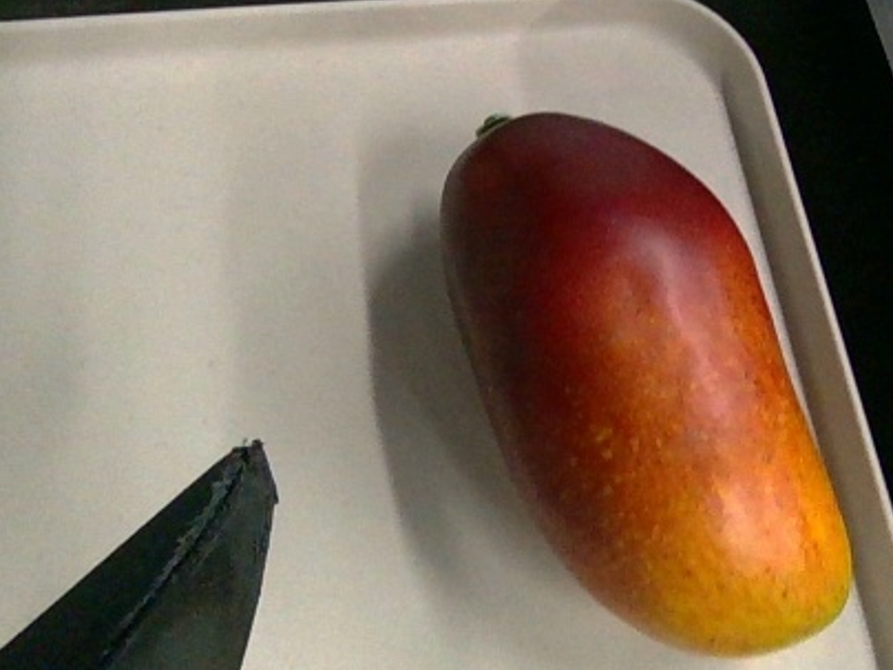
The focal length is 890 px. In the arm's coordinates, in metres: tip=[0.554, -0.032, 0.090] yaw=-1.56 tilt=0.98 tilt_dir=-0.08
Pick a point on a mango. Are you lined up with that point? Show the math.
Mango: at (639, 377)
Where the gripper would land if it went straight down: (556, 534)
Error right in the image ≈ 0.012 m
Error up in the image ≈ 0.024 m
Image right, in the arm's axes = (cos(yaw), sin(yaw)) = (cos(-1.56), sin(-1.56)) = (0.011, -1.000)
Image up, in the arm's axes = (-sin(yaw), cos(yaw)) = (1.000, 0.011)
Move = error right · image right + error up · image up = 0.012 · (0.011, -1.000) + 0.024 · (1.000, 0.011) = (0.024, -0.012) m
New position = tip + move = (0.554, -0.032) + (0.024, -0.012) = (0.578, -0.044) m
Distance to move = √(0.024² + (-0.012)²) = 0.027 m
Lined up (within 0.02 m)? 0.027 ≥ 0.02, so no
